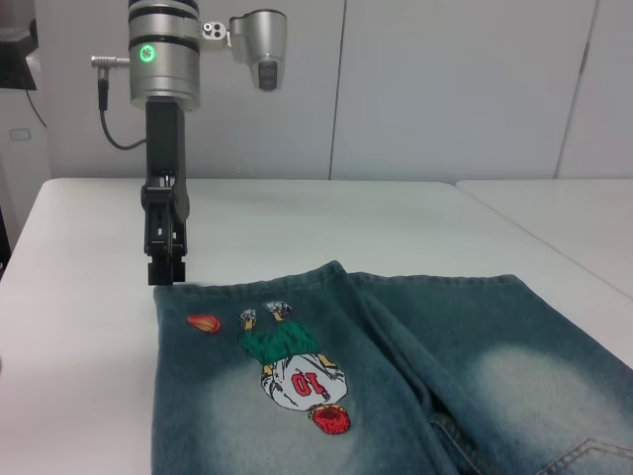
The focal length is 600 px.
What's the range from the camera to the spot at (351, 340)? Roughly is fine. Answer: 48cm.
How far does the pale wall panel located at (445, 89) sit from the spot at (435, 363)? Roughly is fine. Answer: 57cm.
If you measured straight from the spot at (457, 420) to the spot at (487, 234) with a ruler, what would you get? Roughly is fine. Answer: 41cm.
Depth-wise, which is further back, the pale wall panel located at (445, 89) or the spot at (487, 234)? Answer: The pale wall panel located at (445, 89).
